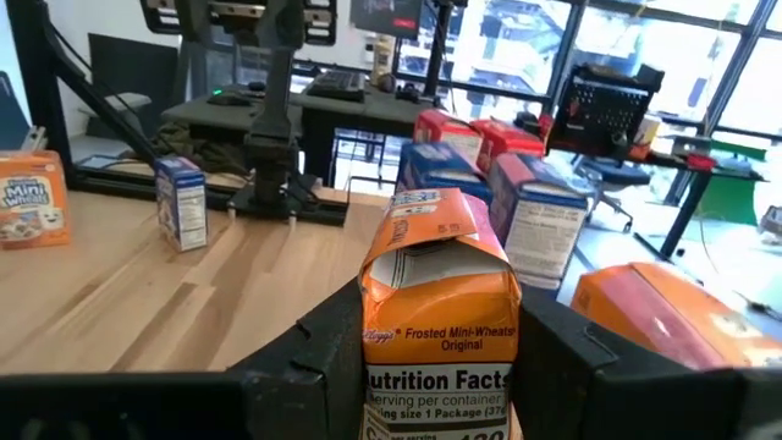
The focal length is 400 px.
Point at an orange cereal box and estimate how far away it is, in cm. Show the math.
Location: (33, 205)
Endpoints: (34, 152), (34, 246)
Span in the image = 246 - 152 = 94 px
Real span ≈ 12.9 cm
Distance = focal length × real span / span in the image = 400 × 12.9 / 94 = 54.9 cm
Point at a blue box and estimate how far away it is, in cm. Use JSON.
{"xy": [433, 166], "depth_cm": 20.9}
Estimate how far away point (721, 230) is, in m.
3.731
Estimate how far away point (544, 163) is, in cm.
25.0
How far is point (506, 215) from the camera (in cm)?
22.0
